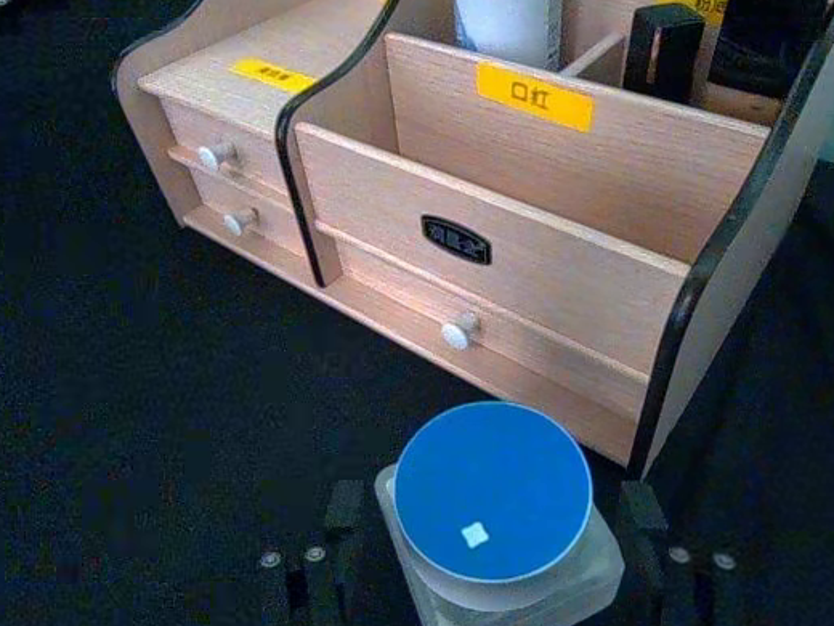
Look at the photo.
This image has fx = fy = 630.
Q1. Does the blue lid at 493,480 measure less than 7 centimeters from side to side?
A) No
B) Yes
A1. B

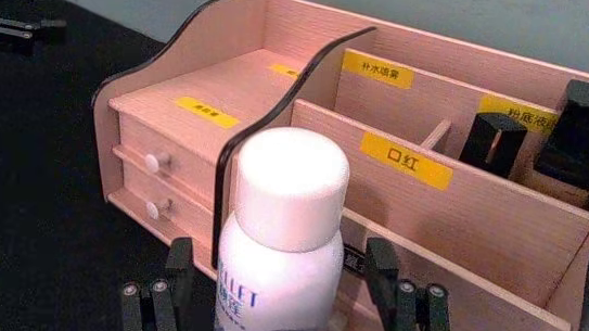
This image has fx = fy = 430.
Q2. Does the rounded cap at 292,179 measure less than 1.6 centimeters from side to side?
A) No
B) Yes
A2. A

